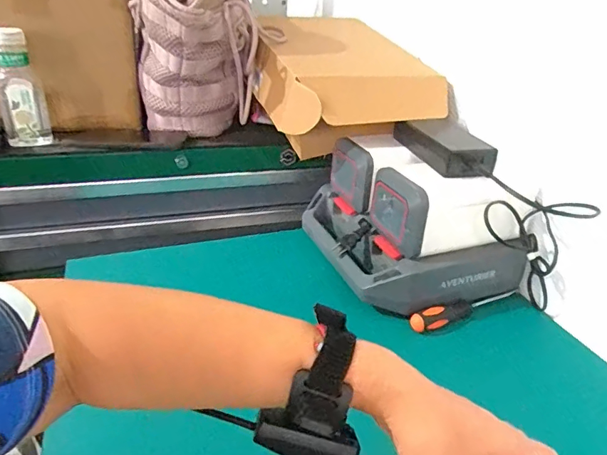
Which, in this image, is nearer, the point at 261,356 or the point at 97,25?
the point at 261,356

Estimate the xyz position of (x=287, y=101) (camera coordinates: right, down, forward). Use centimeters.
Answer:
(-2.2, -18.3, 67.5)

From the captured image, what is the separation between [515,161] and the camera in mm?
1362

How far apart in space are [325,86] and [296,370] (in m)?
0.482

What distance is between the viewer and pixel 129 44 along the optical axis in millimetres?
742

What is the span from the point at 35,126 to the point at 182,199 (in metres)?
0.235

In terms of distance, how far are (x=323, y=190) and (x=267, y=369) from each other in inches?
20.54

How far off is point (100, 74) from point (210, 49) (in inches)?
7.45

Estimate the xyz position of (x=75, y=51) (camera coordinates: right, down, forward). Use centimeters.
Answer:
(-34.9, -27.0, 72.8)

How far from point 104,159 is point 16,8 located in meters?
0.230

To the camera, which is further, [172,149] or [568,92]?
[568,92]

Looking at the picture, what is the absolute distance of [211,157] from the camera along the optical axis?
0.768m

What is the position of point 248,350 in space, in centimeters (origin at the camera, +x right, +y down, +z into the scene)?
(-3.2, 7.2, 27.0)

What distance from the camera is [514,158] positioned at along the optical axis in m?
1.364

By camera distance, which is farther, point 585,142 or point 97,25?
point 585,142

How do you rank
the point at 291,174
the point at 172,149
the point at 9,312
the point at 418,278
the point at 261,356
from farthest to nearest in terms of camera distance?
the point at 291,174 > the point at 172,149 > the point at 418,278 > the point at 261,356 > the point at 9,312

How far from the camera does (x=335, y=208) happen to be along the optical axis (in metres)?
0.757

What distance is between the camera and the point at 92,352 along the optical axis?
0.254 metres

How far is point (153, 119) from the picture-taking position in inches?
30.59

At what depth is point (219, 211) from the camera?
0.835 m

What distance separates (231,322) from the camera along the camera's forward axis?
0.271 m

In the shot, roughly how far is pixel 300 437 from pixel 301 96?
1.592 feet

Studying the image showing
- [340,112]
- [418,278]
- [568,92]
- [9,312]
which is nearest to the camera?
[9,312]
